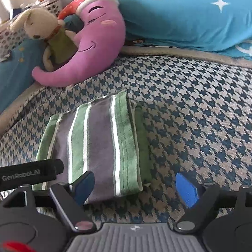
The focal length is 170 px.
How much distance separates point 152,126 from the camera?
11.31 inches

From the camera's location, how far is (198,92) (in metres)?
0.303

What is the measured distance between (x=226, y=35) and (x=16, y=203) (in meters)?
0.460

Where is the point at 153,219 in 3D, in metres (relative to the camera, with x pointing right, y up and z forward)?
(0.032, -0.112, 0.187)

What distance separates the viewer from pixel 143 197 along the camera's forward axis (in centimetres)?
21.1

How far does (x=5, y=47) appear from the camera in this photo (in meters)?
0.462

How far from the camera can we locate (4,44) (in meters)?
0.452

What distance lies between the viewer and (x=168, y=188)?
0.210 metres

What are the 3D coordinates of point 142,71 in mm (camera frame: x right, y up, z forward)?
(40, 130, 400)

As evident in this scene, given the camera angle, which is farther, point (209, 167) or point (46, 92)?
point (46, 92)

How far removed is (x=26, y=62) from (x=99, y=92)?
29.5 cm

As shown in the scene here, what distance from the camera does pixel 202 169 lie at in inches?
8.29

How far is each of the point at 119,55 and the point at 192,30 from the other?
0.226 metres

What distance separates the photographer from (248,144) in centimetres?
20.6

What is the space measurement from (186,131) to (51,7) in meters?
0.665

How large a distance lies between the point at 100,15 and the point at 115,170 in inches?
15.68

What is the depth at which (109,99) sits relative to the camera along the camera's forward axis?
306mm

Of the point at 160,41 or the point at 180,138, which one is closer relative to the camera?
the point at 180,138

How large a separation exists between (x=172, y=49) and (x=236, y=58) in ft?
0.546

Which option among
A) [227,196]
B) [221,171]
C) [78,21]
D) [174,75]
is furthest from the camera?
[78,21]

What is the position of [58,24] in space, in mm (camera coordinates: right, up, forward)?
(-221, 327, 460)

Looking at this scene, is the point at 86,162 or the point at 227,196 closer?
the point at 227,196

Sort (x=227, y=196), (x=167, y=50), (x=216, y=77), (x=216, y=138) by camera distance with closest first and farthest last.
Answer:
1. (x=227, y=196)
2. (x=216, y=138)
3. (x=216, y=77)
4. (x=167, y=50)
